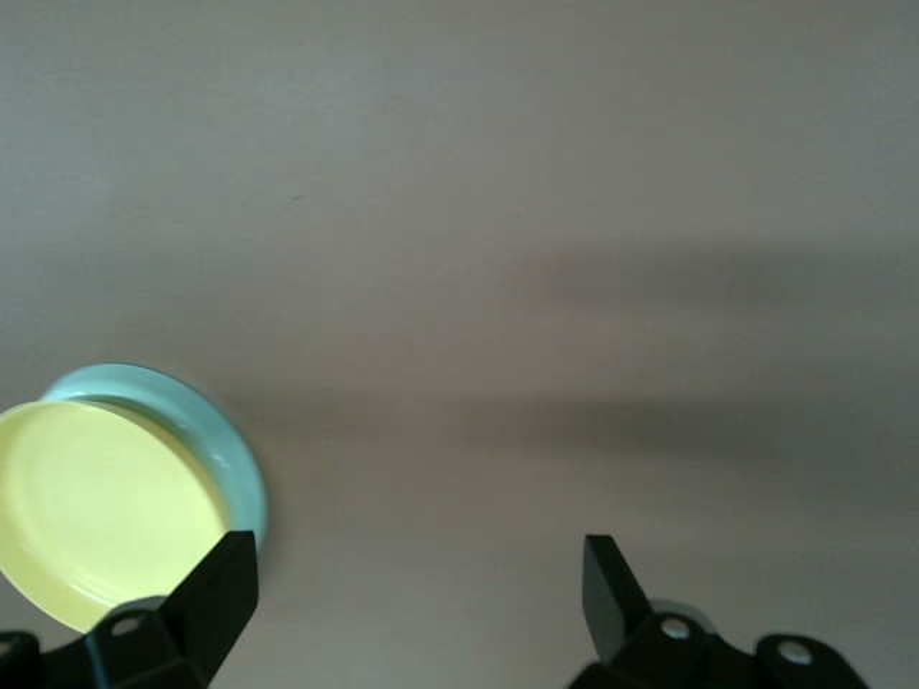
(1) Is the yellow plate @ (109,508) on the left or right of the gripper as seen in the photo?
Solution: That's left.
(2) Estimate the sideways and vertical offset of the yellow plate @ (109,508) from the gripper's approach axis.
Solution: Go 22.5 cm left and 7.3 cm down.
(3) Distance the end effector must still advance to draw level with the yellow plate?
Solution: The yellow plate: 20.2 cm.
